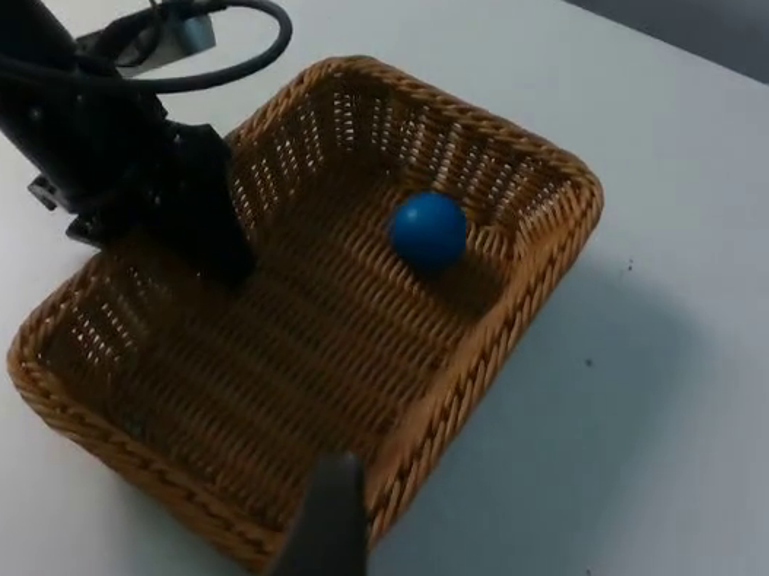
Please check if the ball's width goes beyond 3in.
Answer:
Nope.
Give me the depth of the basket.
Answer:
~19.6in.
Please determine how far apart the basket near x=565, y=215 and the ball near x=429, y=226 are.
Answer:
~3.0in.
